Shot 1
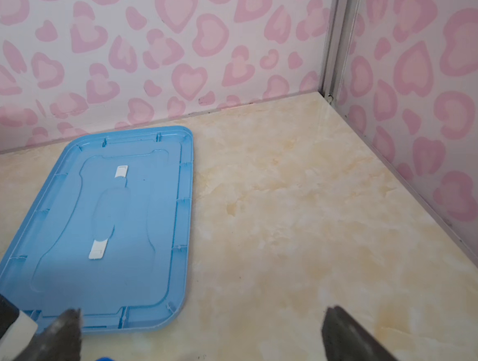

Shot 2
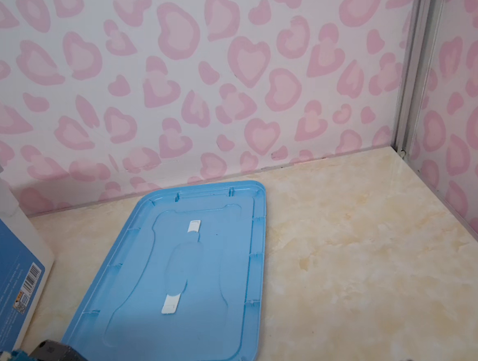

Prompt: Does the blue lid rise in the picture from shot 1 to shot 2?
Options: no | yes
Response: no

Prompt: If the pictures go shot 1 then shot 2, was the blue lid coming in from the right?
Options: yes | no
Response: no

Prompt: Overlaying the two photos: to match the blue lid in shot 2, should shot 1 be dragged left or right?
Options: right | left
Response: right

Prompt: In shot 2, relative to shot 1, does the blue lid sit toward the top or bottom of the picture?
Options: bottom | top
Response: bottom

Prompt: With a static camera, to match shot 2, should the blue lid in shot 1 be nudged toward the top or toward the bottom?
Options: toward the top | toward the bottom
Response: toward the bottom

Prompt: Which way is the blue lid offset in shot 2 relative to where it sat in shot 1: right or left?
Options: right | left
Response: right

